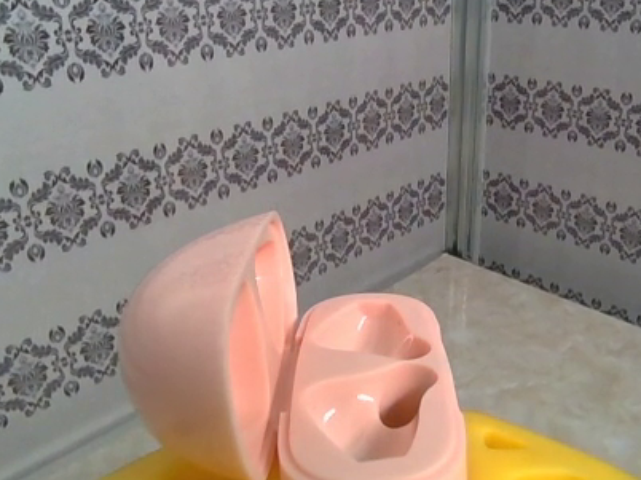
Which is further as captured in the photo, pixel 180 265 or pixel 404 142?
pixel 404 142

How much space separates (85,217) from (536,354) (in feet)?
1.491

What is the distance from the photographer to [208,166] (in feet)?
1.979

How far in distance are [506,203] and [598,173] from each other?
14.3 cm

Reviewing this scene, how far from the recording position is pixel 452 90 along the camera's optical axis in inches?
31.93

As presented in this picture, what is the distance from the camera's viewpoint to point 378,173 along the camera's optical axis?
30.21 inches

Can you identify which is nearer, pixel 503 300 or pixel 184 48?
pixel 184 48

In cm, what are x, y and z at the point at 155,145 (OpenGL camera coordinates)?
(-14.4, 8.3, -56.1)

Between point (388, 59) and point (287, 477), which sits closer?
point (287, 477)

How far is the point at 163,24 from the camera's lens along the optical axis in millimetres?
532

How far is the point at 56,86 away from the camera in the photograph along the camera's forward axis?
0.493m

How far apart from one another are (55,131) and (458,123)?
0.514 meters

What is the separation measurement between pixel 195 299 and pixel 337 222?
674mm

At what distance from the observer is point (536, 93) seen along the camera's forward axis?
0.749 meters

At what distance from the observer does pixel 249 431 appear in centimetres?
7.1

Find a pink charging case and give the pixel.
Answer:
(375, 463)

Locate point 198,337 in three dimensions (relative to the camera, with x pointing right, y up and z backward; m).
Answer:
(-0.013, -0.010, -0.068)

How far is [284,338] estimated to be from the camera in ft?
0.306
